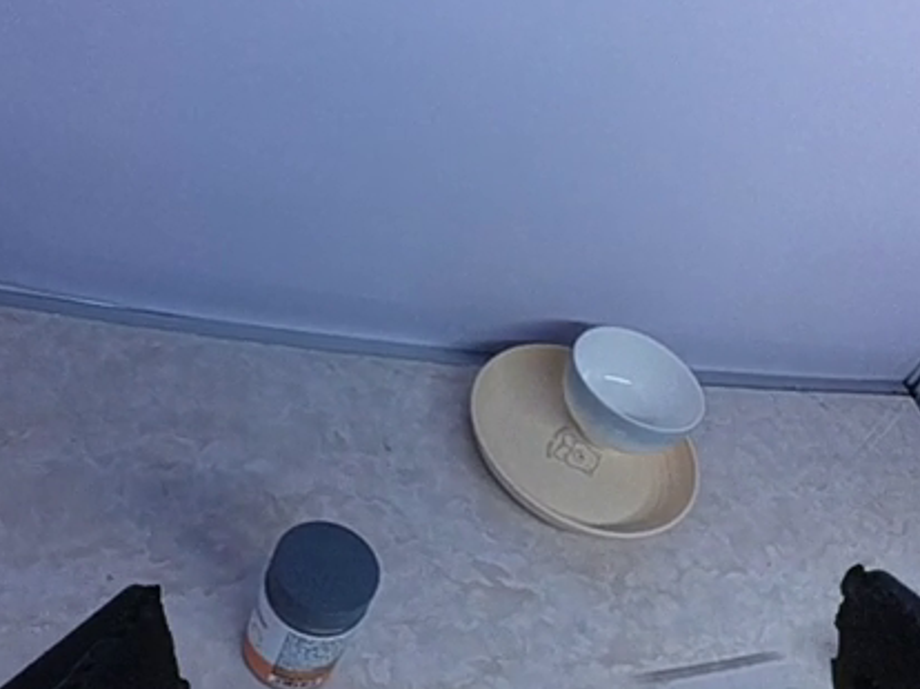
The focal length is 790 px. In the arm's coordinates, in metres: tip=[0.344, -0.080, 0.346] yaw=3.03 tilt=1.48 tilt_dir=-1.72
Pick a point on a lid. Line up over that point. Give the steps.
Lid: at (323, 574)
Spot straight below the gripper: below the picture
Error right in the picture ≈ 0.002 m
Error up in the picture ≈ 0.153 m
Picture right, in the arm's axes = (cos(yaw), sin(yaw)) = (cos(3.03), sin(3.03)) = (-0.994, 0.111)
Picture up, in the arm's axes = (-sin(yaw), cos(yaw)) = (-0.111, -0.994)
Move = error right × picture right + error up × picture up = 0.002 × (-0.994, 0.111) + 0.153 × (-0.111, -0.994) = (-0.019, -0.152) m
Goal = tip + move = (0.344, -0.080) + (-0.019, -0.152) = (0.325, -0.232) m
Length of the move = √((-0.019)² + (-0.152)²) = 0.153 m
Lined up to begin with (within 0.02 m)? 0.153 ≥ 0.02, so no
